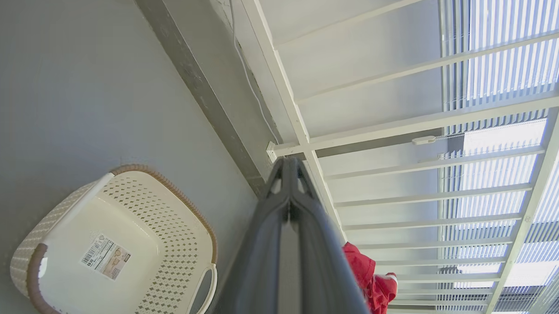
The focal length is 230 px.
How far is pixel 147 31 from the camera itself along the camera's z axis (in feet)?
1.895

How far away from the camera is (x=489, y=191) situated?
93.8 centimetres

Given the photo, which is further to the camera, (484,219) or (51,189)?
(484,219)

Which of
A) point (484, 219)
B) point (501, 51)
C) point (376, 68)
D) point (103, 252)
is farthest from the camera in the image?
point (484, 219)

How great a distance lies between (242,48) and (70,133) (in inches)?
28.77

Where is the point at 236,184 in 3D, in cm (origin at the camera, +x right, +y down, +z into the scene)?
(-15.9, 10.2, 84.5)

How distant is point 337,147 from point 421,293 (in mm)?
1280

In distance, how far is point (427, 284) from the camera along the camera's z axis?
1.471m

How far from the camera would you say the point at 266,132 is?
98.9cm

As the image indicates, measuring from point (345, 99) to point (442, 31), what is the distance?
16.38 inches

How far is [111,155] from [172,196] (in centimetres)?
16.8

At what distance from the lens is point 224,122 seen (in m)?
0.745

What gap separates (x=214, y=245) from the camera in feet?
1.598

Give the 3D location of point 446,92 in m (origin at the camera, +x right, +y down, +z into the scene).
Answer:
(0.604, -0.234, 0.789)

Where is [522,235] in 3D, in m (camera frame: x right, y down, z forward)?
(1.075, 0.349, 0.935)

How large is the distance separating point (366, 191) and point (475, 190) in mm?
474

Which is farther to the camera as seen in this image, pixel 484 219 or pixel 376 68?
pixel 484 219

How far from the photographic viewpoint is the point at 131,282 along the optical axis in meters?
0.444

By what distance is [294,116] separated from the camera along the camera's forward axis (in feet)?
2.721

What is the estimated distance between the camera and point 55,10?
1.275 feet

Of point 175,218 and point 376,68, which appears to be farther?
point 376,68

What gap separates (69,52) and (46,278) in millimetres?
400

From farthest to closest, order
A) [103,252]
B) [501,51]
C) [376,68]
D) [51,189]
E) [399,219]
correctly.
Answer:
1. [399,219]
2. [376,68]
3. [501,51]
4. [103,252]
5. [51,189]
